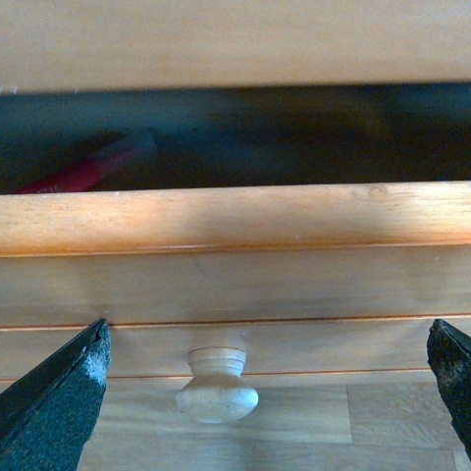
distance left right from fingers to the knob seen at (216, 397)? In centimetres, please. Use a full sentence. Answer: Lining my fingers up with the knob seen at (216, 397) takes a sideways move of 1.1 centimetres to the left.
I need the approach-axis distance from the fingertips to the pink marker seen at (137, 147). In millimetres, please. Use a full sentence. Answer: The approach depth from the fingertips to the pink marker seen at (137, 147) is about 131 millimetres.
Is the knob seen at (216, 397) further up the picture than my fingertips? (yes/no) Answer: No.
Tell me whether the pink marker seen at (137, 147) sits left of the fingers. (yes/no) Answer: yes
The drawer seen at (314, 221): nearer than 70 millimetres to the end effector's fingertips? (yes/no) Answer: yes
